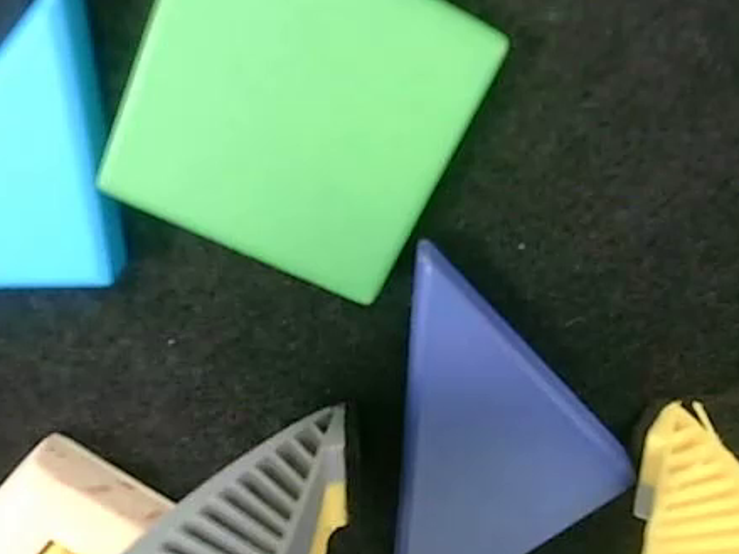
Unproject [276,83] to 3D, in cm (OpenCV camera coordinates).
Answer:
(-1.2, -2.5, 10.0)

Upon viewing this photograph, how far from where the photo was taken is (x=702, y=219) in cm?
11.3

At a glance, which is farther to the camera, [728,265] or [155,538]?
[728,265]

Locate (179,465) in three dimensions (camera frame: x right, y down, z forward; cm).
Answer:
(-3.2, 3.2, 12.9)

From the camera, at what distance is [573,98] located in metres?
0.107

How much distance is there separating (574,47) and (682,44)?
0.014 metres

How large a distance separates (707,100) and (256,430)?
0.279 ft

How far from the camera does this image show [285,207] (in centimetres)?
10.6

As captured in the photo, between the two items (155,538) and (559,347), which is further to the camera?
(559,347)

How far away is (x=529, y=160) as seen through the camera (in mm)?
111

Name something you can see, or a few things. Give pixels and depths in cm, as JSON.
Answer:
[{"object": "square wooden tray", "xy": [36, 499], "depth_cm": 11.7}]

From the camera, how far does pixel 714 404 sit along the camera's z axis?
4.88 inches

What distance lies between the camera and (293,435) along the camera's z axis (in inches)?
4.38

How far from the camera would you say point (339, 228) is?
0.350ft

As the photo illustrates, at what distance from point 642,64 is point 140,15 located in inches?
2.68

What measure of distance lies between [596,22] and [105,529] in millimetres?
103

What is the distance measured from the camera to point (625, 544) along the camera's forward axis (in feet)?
0.443
